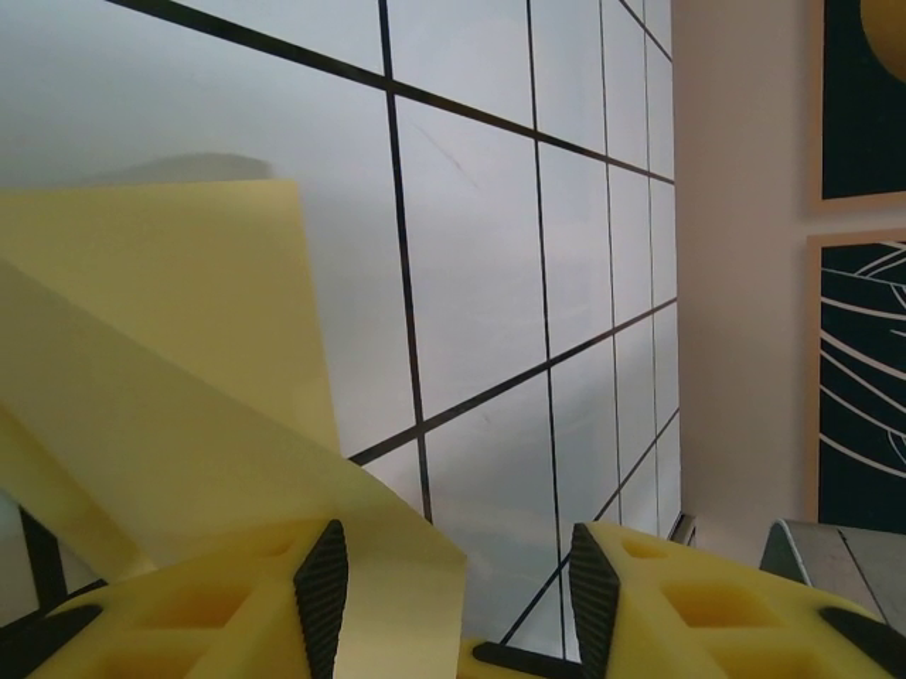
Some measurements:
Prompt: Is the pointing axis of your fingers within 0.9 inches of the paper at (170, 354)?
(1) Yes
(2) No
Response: 2

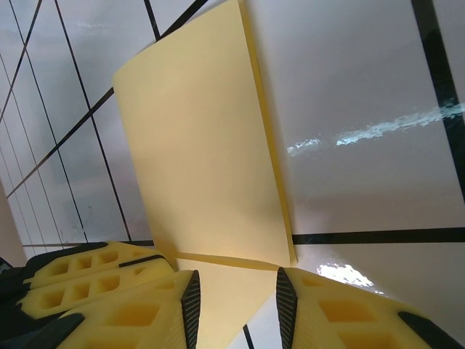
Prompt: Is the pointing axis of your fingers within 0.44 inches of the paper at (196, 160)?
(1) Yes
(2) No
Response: 2

